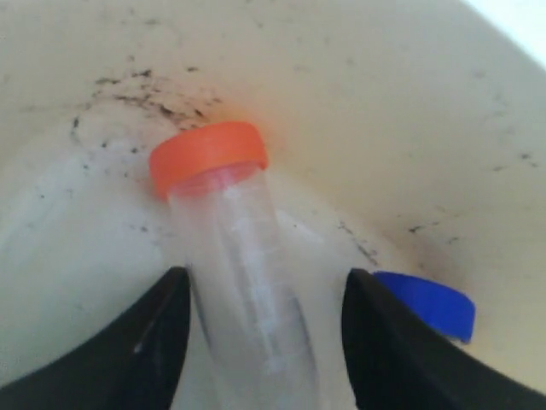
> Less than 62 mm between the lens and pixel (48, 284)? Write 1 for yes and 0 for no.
0
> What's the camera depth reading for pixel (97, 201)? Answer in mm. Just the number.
115
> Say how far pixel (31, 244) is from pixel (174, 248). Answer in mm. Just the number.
36
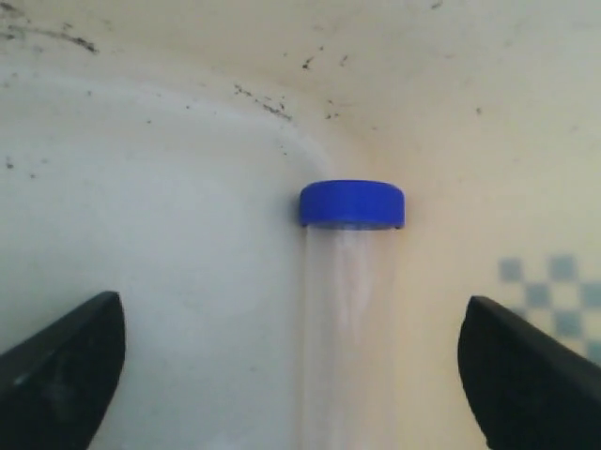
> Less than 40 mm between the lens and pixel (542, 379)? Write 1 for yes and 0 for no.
0
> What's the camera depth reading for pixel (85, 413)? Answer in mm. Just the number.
99
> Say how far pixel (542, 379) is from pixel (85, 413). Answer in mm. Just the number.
92
